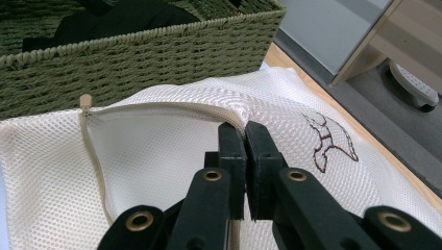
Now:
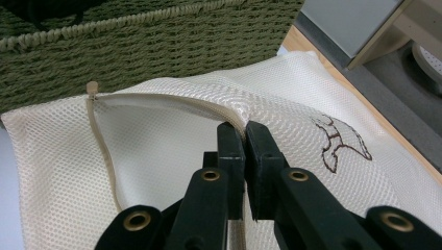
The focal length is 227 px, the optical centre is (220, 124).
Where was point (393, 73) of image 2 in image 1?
[374, 88]
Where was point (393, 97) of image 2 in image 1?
[376, 111]
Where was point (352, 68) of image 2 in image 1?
[336, 84]
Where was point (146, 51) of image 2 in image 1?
[135, 67]
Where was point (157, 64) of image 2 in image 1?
[146, 79]
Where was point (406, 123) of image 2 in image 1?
[390, 135]
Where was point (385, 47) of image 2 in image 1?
[364, 64]
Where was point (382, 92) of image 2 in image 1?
[365, 106]
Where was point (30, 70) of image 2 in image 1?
[26, 85]
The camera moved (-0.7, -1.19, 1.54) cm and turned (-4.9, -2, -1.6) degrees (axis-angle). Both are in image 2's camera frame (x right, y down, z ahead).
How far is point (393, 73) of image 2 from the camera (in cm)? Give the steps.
Same point in image 1: (374, 88)
Lens distortion: small
Corrected for the turn = (374, 88) rotated by (4.9, 2, 1.6) degrees = (390, 71)
Parallax in x = 390 - 393 = -3 px, too small to triangulate
Estimated depth ≈ 139.7 cm
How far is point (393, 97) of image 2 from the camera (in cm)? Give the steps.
Same point in image 1: (376, 111)
Lens distortion: small
Corrected for the turn = (376, 111) rotated by (4.9, 2, 1.6) degrees = (390, 95)
Parallax in x = 390 - 393 = -3 px, too small to triangulate
Estimated depth ≈ 128.5 cm
